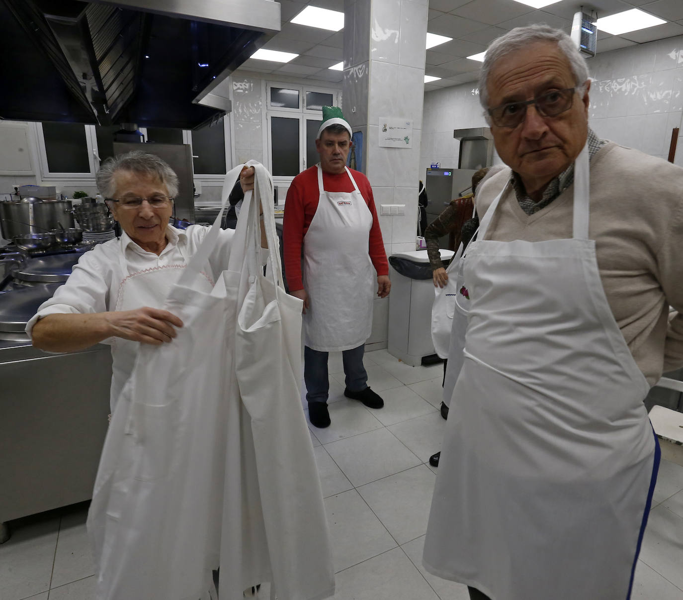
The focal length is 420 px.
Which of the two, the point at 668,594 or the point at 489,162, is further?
the point at 489,162

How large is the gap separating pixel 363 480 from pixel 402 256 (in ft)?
5.63

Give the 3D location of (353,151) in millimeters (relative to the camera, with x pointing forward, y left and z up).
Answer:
(3162, -91, 1110)

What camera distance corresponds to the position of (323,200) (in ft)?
7.50

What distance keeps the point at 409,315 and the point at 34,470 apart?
2.39 m

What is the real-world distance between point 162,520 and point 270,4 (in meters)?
1.36

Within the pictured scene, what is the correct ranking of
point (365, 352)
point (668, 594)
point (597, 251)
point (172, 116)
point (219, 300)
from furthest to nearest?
point (365, 352)
point (172, 116)
point (668, 594)
point (219, 300)
point (597, 251)

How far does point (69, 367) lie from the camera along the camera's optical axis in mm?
1540

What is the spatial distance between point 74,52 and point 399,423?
220 centimetres

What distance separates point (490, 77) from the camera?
89 cm

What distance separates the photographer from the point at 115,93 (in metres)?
2.26

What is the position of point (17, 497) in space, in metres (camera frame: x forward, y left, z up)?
(1.57, 1.21, -0.74)

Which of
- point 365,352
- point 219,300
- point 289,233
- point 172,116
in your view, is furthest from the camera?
point 365,352

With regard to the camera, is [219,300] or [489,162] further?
[489,162]

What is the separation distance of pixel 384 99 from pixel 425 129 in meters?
5.26

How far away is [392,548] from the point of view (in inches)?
63.5

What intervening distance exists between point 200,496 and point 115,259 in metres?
0.63

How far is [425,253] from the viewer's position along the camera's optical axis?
322 cm

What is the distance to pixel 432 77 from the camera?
21.9 ft

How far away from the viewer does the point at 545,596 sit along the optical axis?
872 mm

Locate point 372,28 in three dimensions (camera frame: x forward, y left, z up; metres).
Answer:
(2.88, -0.21, 1.86)

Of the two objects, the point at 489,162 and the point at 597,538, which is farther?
the point at 489,162

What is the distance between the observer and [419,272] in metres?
3.09
